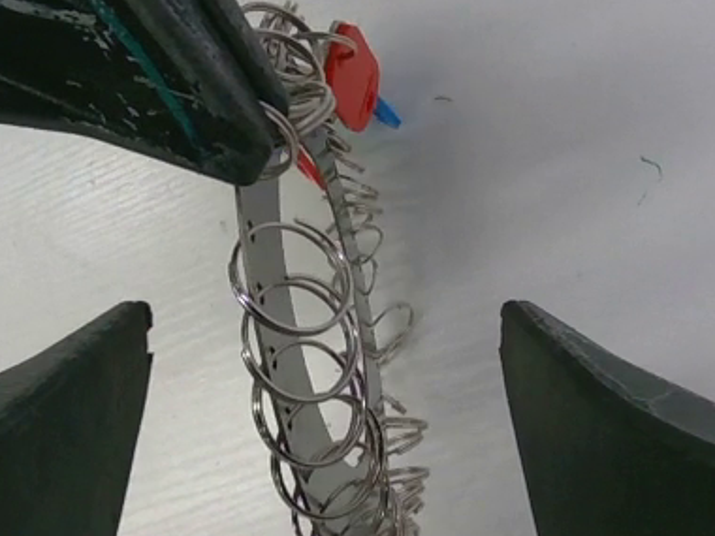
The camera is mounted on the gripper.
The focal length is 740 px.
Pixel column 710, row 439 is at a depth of 3 in.
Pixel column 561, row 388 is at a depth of 4 in.
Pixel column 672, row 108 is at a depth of 11 in.
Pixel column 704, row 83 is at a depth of 11 in.
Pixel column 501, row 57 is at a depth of 11 in.
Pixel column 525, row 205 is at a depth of 11 in.
